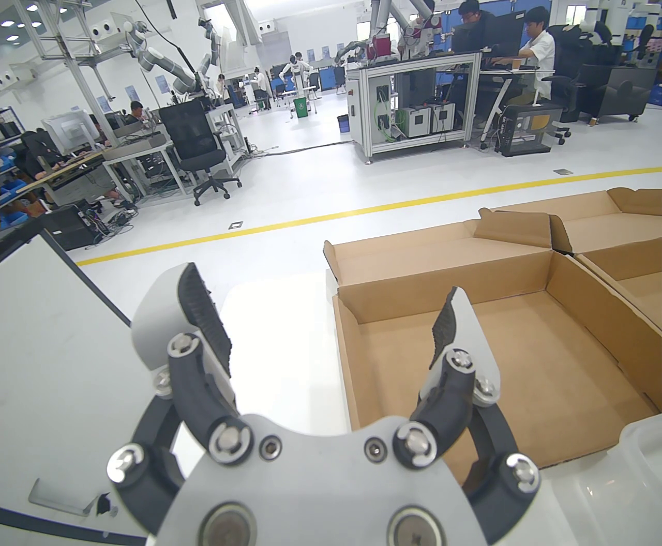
Query: how far away is the point at (168, 119) from the point at (442, 119)
A: 1.55 m B: 3.12 m C: 0.77 m
Result: B: 3.12 m
Query: Would you say the point at (168, 119) lies more than 5 m from where the camera is?
A: No B: Yes
Result: A: No
Query: farther from camera: the point at (202, 97) or the point at (544, 453)?
A: the point at (202, 97) B: the point at (544, 453)
Result: A: the point at (202, 97)
